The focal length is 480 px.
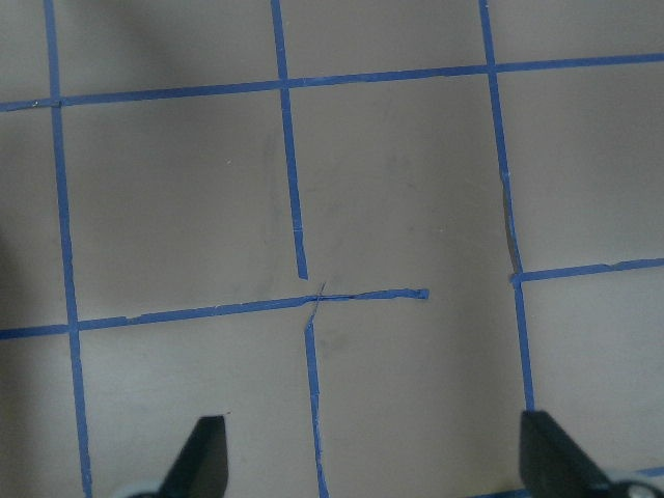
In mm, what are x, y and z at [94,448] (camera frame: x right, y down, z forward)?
(-247, 205, 499)

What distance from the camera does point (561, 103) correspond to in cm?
55.2

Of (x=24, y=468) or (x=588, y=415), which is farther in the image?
(x=588, y=415)

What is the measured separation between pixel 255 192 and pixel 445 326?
0.254 m

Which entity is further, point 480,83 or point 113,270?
point 480,83

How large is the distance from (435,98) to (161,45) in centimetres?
30.5

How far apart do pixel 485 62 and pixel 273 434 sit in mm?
474

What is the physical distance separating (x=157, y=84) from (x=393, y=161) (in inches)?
10.60

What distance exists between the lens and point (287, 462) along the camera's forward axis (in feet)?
1.684

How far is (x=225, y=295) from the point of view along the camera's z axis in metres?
0.515

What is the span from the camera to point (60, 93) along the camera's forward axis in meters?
0.510

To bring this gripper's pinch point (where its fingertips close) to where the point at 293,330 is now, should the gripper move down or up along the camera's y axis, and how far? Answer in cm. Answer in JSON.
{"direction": "down", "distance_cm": 2.8}

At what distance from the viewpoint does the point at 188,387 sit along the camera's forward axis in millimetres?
508

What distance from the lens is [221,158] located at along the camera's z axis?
52.0 centimetres

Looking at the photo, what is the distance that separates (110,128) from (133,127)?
24mm

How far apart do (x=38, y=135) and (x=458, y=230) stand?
0.461 m

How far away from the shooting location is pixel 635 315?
549 mm

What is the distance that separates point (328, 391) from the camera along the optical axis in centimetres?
51.9

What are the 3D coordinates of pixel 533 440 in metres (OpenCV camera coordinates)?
(0.056, 0.053, 0.135)

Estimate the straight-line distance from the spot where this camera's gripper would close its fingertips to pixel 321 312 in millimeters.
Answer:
363

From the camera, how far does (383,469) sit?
520mm

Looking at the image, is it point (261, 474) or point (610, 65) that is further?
point (610, 65)

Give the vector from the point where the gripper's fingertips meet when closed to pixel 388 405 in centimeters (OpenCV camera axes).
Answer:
(4.8, 11.0, 36.3)

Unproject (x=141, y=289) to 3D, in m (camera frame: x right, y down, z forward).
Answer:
(-0.202, 0.041, 0.508)

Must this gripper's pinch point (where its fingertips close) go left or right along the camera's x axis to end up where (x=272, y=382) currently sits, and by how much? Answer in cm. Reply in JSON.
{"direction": "left", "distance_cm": 7.7}
